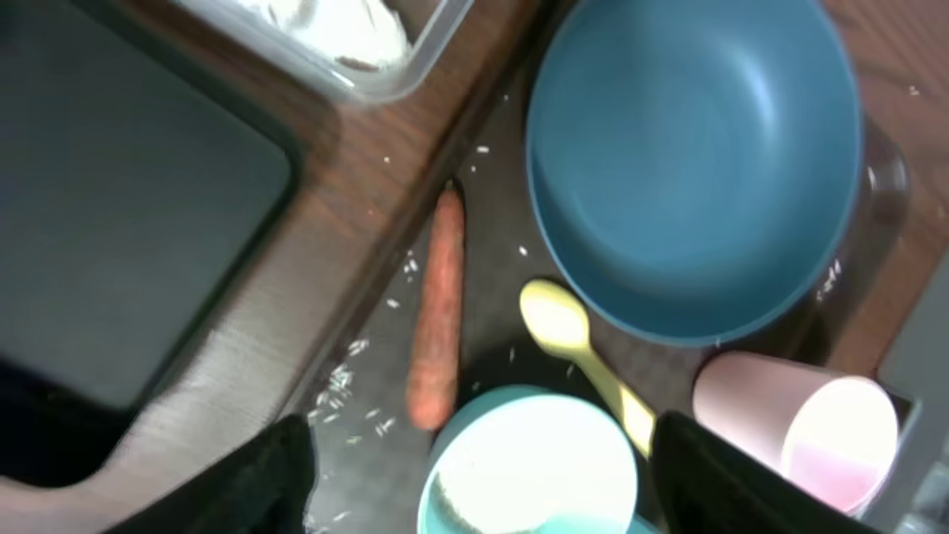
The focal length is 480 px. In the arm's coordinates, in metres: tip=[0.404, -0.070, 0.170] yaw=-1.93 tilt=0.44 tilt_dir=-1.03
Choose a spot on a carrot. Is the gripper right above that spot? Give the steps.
Carrot: at (435, 327)
Where the gripper would land: (386, 293)
Offset right in the picture ≈ 0.023 m
Offset up in the picture ≈ -0.015 m
Picture right, in the arm's axes = (cos(yaw), sin(yaw)) = (cos(-1.93), sin(-1.93)) = (-0.352, -0.936)
Picture up, in the arm's axes = (-sin(yaw), cos(yaw)) = (0.936, -0.352)
Move = offset right · picture right + offset up · picture up = 0.023 · (-0.352, -0.936) + (-0.015) · (0.936, -0.352) = (-0.022, -0.016) m
Goal = tip + move = (0.404, -0.070) + (-0.022, -0.016) = (0.382, -0.086) m
Distance to move = √((-0.022)² + (-0.016)²) = 0.027 m
Lined up (within 0.02 m)? 0.027 ≥ 0.02, so no
